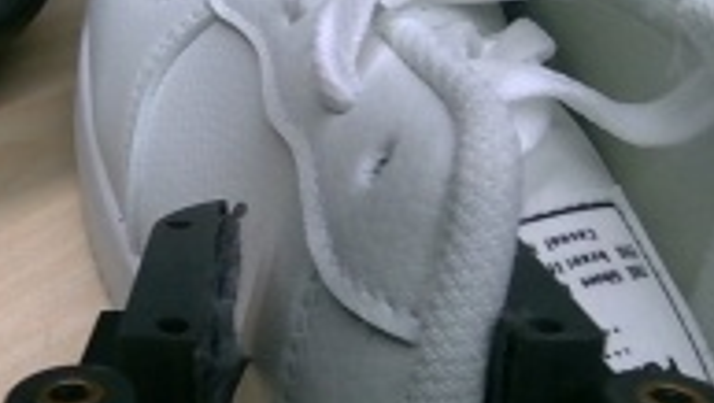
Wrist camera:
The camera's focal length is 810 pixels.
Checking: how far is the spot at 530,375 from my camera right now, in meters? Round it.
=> About 0.08m.
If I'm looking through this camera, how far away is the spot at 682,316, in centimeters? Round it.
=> Roughly 12cm.
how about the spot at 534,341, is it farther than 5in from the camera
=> Nope.
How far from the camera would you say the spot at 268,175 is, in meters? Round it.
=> Around 0.10m.
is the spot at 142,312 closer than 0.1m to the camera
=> Yep.
